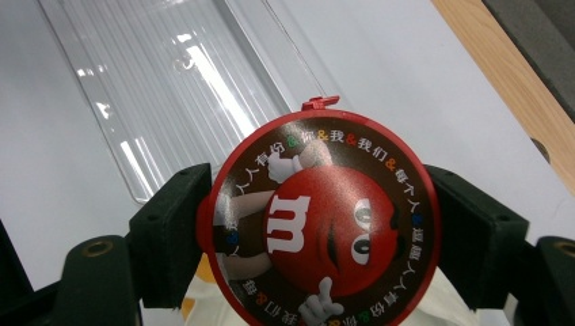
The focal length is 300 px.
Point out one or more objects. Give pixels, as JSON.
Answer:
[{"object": "clear ribbed plastic tray", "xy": [170, 82]}]

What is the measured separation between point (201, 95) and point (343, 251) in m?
0.257

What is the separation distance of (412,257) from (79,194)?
282 millimetres

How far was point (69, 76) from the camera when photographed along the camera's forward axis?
27.6 centimetres

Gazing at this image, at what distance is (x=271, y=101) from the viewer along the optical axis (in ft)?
0.980

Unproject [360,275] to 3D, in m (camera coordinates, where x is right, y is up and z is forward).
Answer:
(0.017, -0.026, 0.067)

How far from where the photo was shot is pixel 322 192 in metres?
0.068

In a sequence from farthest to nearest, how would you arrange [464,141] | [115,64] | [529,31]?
[529,31] → [464,141] → [115,64]

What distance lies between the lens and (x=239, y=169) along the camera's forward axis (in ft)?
0.223

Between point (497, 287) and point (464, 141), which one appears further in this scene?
point (464, 141)

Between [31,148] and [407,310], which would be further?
[31,148]

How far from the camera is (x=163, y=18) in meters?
0.303

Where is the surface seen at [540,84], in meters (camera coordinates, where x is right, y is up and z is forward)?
(0.331, 0.101, 0.382)

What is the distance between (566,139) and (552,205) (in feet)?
0.352

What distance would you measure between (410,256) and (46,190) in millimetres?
299

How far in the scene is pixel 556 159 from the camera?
1.176 feet

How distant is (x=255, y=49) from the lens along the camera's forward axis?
1.014 feet

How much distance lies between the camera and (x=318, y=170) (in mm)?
68
